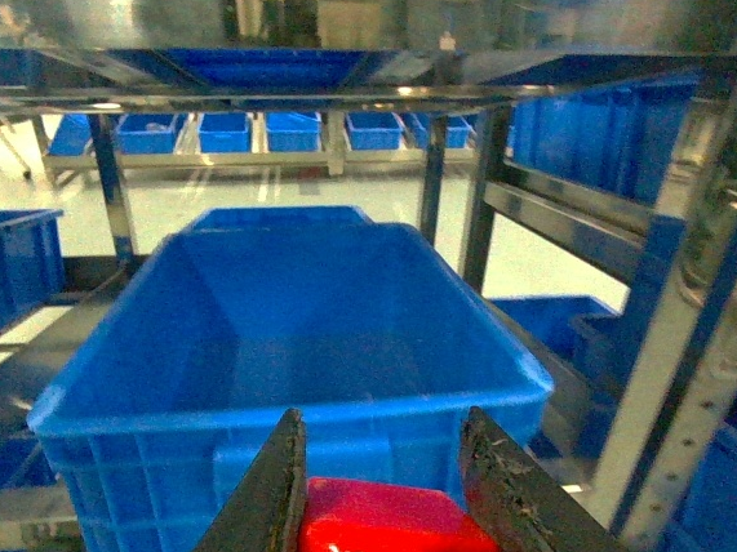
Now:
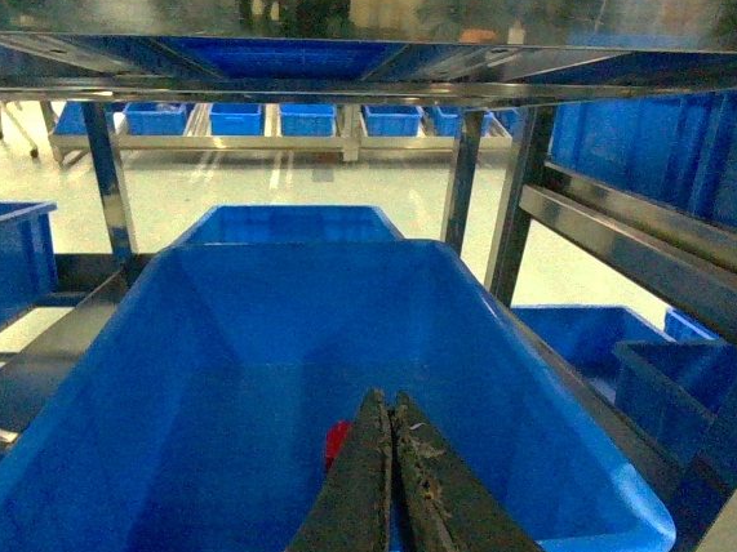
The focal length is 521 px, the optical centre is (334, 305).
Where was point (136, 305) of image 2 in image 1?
[149, 277]
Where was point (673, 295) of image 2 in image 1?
[605, 264]
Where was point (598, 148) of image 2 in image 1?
[550, 148]
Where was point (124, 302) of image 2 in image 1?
[139, 274]
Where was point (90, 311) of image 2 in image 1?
[94, 304]
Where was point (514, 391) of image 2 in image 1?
[459, 326]
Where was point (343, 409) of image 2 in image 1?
[328, 369]
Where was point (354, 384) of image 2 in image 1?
[337, 351]
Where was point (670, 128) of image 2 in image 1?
[603, 125]
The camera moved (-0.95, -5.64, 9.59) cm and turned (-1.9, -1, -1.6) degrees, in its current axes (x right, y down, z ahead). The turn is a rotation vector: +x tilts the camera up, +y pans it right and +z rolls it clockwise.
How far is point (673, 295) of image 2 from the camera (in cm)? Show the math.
In image 1: (605, 264)
Lens distortion: small
With the camera's turn undone = (605, 264) rotated by (1.9, 1, 1.6) degrees = (619, 254)
Disparity in x = 619 - 673 = -54 px
Pixels from centre = 619 - 334 = 285 px
Depth = (focal length * move right - pixels from centre * move ahead) / disparity = (521 * (-0.95) - 285 * 9.59) / (-54) = (-494.95 - 2733.15) / (-54) = -3228.1 / (-54) = 59.8 cm
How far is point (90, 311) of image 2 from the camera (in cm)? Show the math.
In image 1: (94, 304)
Lens distortion: small
With the camera's turn undone = (94, 304) rotated by (1.9, 1, 1.6) degrees = (105, 280)
Disparity in y = 280 - 311 = -31 px
Pixels from centre = 280 - 305 = -25 px
Depth = (focal length * move down - pixels from centre * move ahead) / disparity = (521 * (-5.64) - (-25) * 9.59) / (-31) = (-2938.44 - (-239.75)) / (-31) = -2698.69 / (-31) = 87.1 cm
